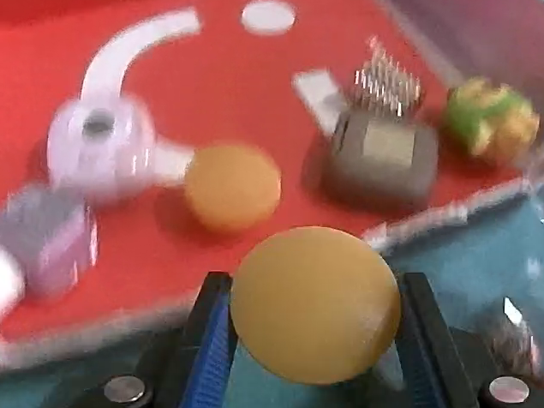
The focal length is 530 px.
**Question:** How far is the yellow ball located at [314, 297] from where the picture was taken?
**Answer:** 10.9 centimeters

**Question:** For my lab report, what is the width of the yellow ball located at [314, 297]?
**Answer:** 3.6 centimeters

